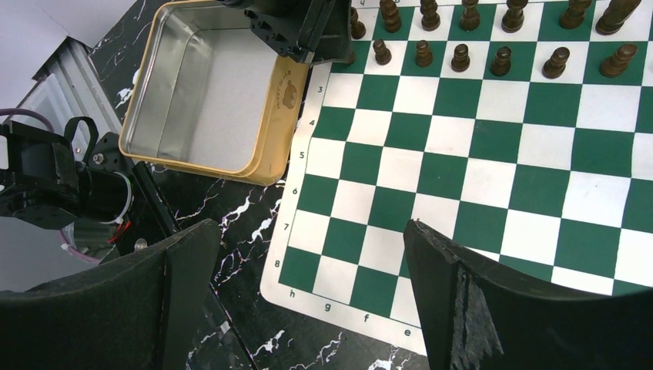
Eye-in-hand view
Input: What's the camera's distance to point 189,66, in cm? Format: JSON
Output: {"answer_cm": 41.9}
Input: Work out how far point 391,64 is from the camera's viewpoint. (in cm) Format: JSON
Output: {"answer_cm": 32.6}
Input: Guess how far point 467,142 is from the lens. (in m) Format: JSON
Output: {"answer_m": 0.287}
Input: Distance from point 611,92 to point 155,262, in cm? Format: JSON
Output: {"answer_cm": 32.9}
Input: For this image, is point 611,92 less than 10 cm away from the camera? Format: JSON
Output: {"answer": false}
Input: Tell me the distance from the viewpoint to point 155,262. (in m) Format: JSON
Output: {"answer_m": 0.094}
